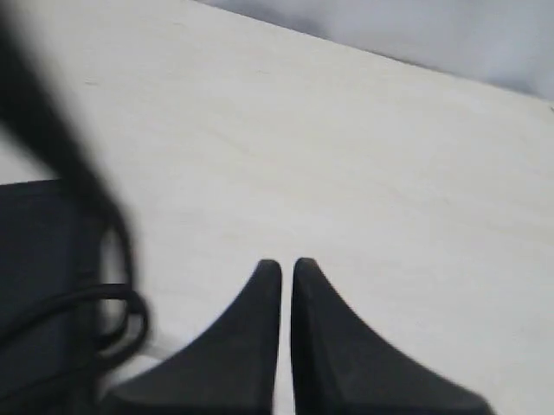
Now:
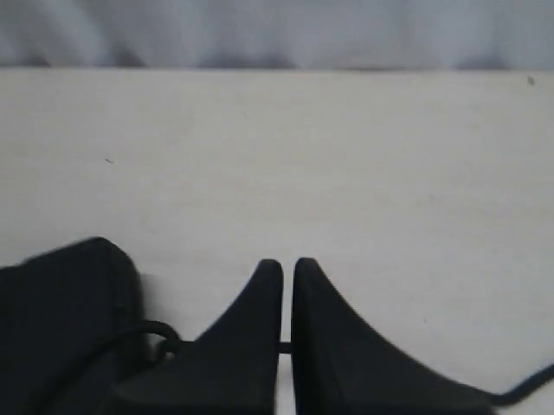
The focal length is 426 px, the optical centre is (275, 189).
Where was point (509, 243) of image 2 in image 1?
[513, 257]
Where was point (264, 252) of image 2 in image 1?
[255, 225]
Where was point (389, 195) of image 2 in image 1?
[397, 184]
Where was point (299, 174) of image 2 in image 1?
[302, 140]
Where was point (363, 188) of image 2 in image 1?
[372, 170]
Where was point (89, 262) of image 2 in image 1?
[49, 207]
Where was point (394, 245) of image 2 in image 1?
[399, 241]
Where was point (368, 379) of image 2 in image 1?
on the gripper
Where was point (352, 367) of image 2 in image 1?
on the gripper
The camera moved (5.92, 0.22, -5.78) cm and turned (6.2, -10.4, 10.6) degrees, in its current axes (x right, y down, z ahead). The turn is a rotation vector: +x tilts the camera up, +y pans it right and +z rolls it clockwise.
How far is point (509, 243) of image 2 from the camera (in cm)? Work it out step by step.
In image 1: (513, 257)
Lens distortion: small
With the camera's turn undone = (513, 257) rotated by (-6.2, 10.4, -10.6) degrees = (648, 257)
Parallax in x = 648 - 509 = 139 px
Pixels from centre = 648 - 275 = 373 px
Depth = (focal length × move right - pixels from centre × move ahead) / parallax = (426 × 5.92 - 373 × (-5.78)) / 139 = (2521.92 - (-2155.94)) / 139 = 4677.86 / 139 = 33.7 cm
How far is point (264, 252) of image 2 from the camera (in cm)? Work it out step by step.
In image 1: (255, 225)
Lens distortion: small
With the camera's turn undone = (255, 225) rotated by (-6.2, 10.4, -10.6) degrees = (344, 268)
Parallax in x = 344 - 264 = 80 px
Pixels from centre = 344 - 275 = 69 px
Depth = (focal length × move right - pixels from centre × move ahead) / parallax = (426 × 5.92 - 69 × (-5.78)) / 80 = (2521.92 - (-398.82)) / 80 = 2920.74 / 80 = 36.5 cm
